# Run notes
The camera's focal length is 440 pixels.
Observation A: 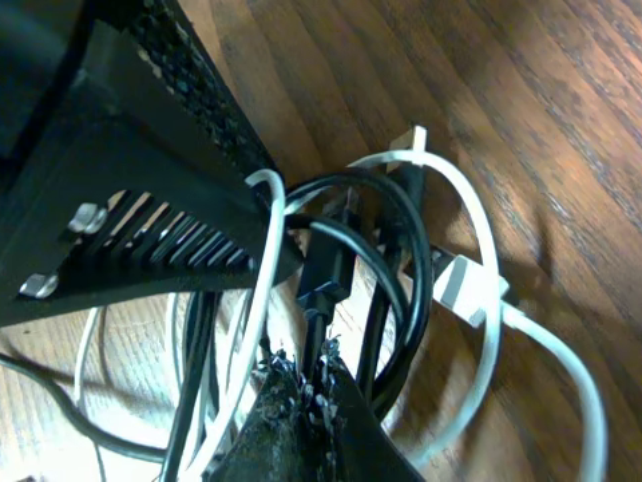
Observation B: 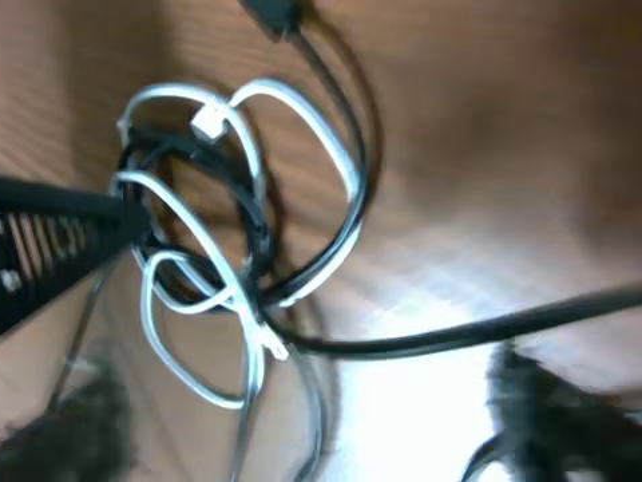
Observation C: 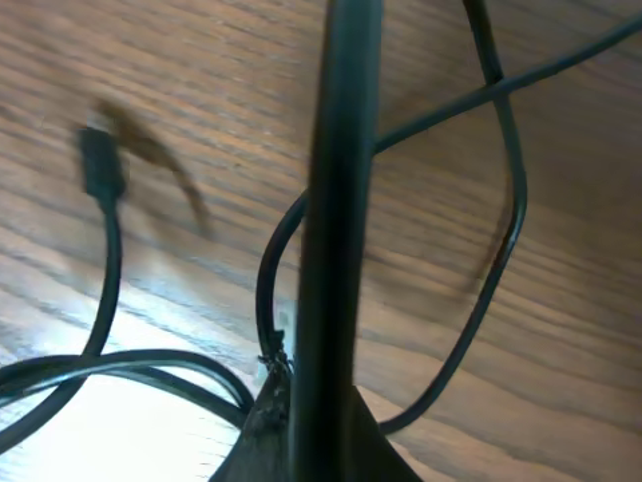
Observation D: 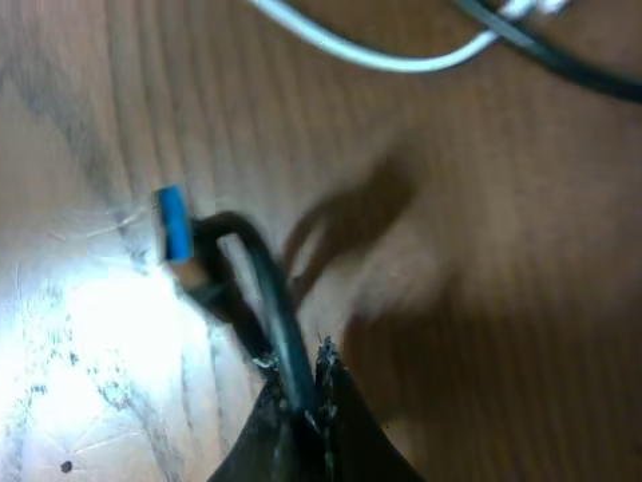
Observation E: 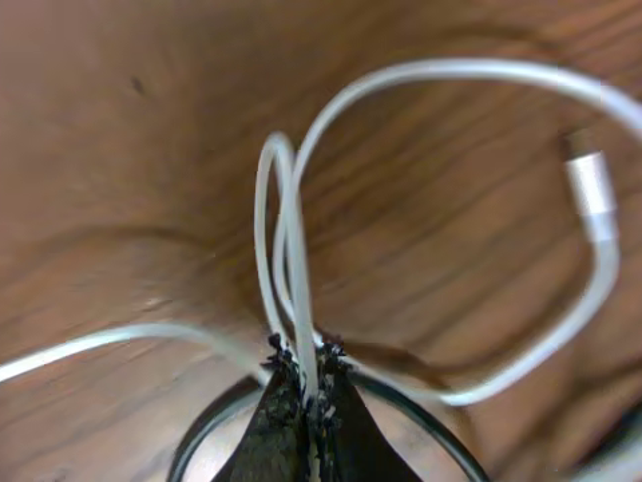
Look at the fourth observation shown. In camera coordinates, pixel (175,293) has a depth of 119 millimetres.
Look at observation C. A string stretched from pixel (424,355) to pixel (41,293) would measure 159 millimetres.
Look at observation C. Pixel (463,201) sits 184 millimetres from the camera.
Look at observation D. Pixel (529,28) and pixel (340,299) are 80 millimetres apart.
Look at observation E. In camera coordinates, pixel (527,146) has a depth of 130 millimetres.
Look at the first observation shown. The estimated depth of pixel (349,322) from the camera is 133 millimetres.
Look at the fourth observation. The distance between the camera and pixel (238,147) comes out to 115 millimetres.
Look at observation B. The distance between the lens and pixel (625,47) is 116 millimetres.
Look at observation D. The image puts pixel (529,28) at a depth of 106 millimetres.
